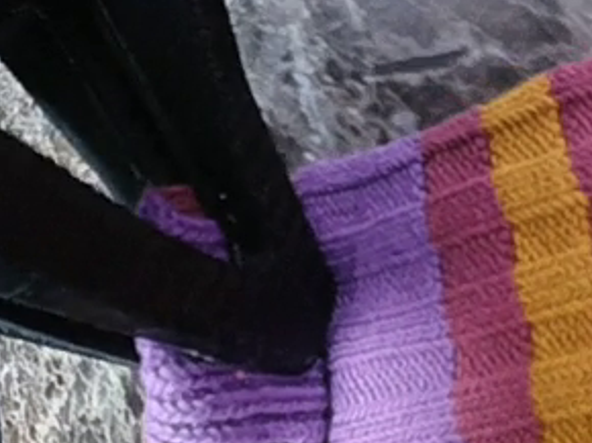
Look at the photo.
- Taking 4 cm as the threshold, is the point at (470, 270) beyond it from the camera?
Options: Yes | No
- Yes
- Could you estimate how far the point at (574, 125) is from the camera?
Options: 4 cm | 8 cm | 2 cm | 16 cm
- 8 cm
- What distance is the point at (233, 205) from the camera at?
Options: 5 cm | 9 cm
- 9 cm
